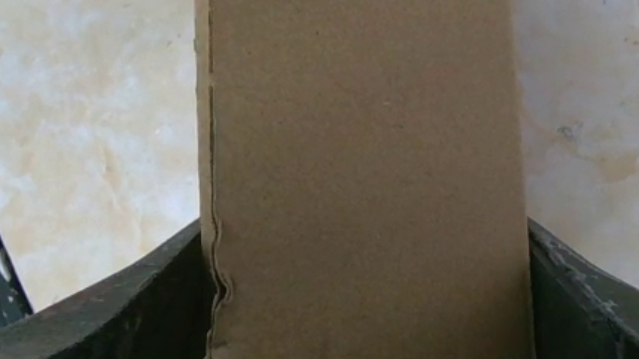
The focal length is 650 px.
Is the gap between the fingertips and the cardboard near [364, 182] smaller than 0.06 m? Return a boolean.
True
